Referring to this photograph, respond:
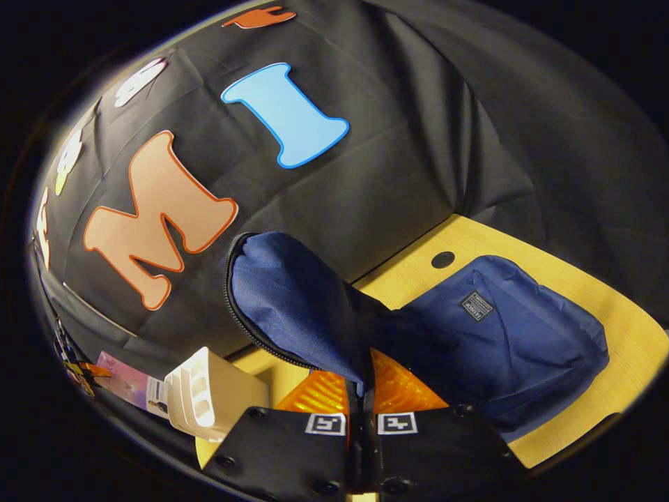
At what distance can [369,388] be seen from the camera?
0.086 meters

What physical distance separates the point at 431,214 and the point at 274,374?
592 mm

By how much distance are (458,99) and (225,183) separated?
21.19 inches

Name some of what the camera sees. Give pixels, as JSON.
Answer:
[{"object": "schoolbag", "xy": [510, 335]}]

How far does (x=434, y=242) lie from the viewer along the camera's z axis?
0.474 meters

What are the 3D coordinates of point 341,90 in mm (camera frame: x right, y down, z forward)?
(-2, -355, 327)

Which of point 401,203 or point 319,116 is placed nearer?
point 319,116

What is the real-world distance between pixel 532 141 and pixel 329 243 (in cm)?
54.1

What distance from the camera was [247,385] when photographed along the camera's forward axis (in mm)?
377

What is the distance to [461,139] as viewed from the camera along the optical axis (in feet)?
1.277

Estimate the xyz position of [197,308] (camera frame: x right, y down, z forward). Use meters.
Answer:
(-0.322, 0.144, 0.427)

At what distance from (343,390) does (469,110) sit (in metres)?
0.600

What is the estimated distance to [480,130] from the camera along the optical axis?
36.7 cm

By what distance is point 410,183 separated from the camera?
43.0cm

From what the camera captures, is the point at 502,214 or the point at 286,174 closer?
the point at 286,174

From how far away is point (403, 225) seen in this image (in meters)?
0.471

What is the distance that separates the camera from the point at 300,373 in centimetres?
43.5
